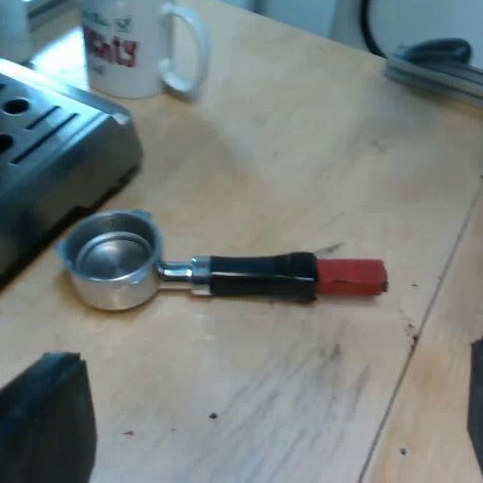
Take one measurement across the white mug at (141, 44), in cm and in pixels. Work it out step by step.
Real size: about 10.9 cm
Edges: (85, 44), (210, 44)
Apparent size = 210 - 85 = 125 px
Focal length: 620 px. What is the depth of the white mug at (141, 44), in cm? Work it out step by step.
Distance from the camera = focal length * real size / apparent size = 620 * 10.9 / 125 = 54.1 cm
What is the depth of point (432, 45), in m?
0.634
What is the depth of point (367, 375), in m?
0.390
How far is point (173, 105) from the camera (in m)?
0.566
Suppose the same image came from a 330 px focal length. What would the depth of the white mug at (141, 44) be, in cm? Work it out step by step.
Distance from the camera = focal length * real size / apparent size = 330 * 10.9 / 125 = 28.8 cm
